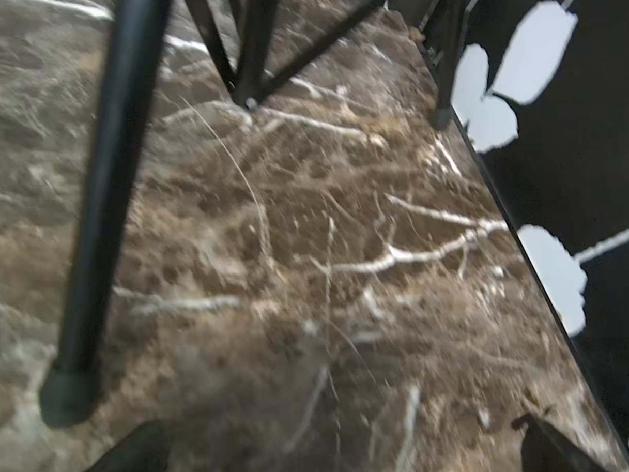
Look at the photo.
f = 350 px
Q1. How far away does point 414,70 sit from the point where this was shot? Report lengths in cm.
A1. Close to 36.9 cm.

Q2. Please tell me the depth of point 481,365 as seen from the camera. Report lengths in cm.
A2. The camera is 21.0 cm from point 481,365.

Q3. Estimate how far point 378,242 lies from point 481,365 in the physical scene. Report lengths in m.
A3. It's about 0.097 m.

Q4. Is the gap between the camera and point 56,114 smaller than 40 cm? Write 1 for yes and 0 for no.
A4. 1

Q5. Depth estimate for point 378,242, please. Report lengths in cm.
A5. About 23.0 cm from the camera.

